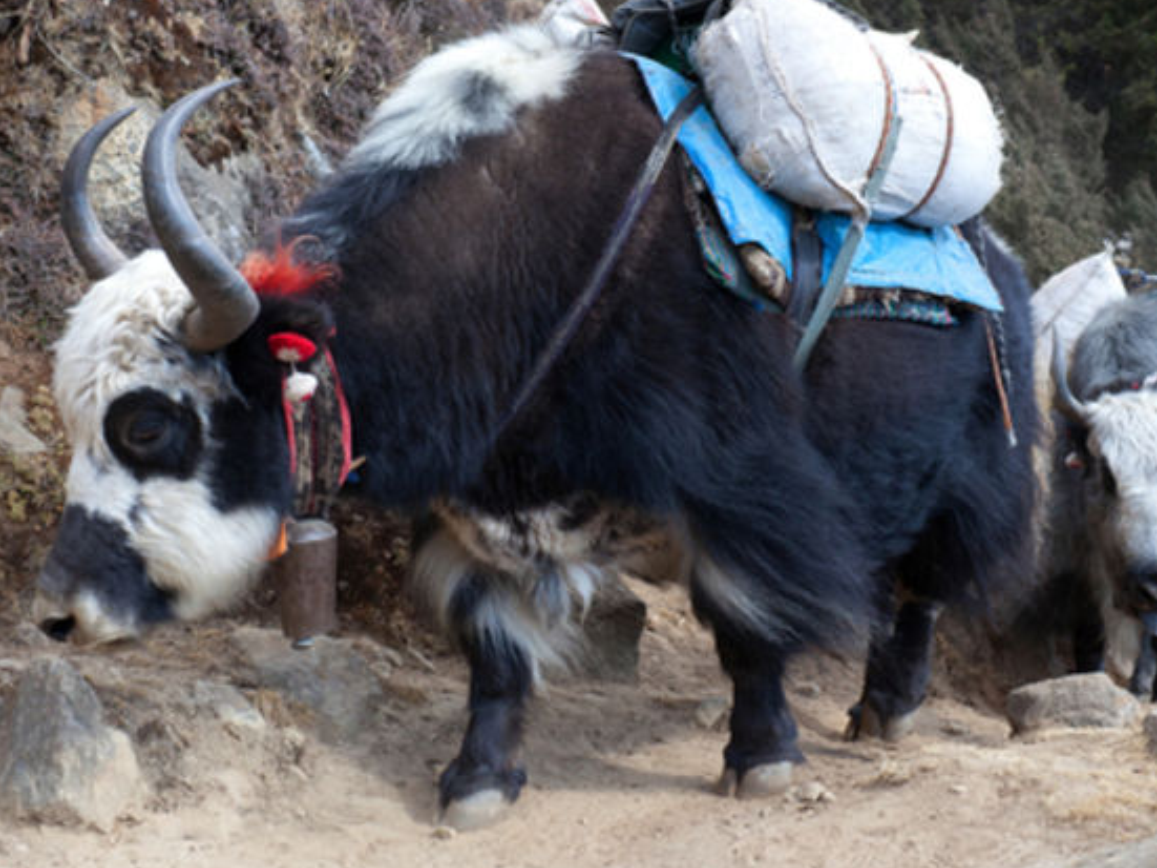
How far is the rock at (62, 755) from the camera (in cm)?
264.8
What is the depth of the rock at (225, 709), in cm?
302.9
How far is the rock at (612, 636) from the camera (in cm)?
403.9
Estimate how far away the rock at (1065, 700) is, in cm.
373.6
